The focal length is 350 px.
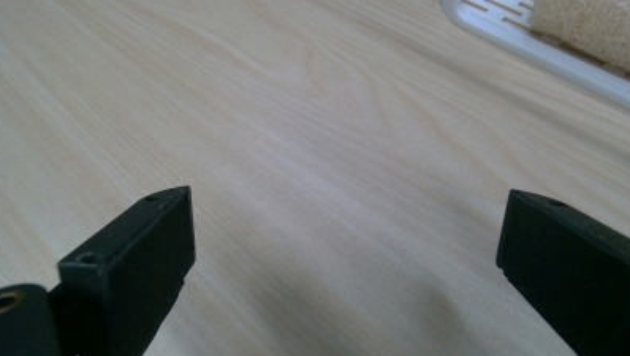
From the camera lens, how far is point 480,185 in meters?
0.141

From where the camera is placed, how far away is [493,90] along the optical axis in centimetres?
16.6

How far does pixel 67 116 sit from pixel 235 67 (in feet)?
0.277

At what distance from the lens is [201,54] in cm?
18.3

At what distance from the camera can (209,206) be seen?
13.9 centimetres

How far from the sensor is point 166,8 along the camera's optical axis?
0.203 m

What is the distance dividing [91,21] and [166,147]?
0.373ft

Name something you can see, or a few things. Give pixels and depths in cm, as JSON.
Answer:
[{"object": "tan roll", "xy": [597, 22], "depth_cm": 15.1}]

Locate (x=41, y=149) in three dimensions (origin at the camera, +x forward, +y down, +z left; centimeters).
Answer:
(15.5, -1.3, 12.5)

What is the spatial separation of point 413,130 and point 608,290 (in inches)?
4.02

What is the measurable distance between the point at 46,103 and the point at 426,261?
19.2 cm

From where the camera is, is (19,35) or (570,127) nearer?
(570,127)

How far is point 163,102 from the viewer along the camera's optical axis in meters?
0.167

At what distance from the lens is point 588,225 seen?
0.069 metres

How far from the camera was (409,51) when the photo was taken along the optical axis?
180 millimetres

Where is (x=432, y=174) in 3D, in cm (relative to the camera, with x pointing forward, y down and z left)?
(14.4, -0.1, -4.9)

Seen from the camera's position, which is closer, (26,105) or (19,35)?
(26,105)
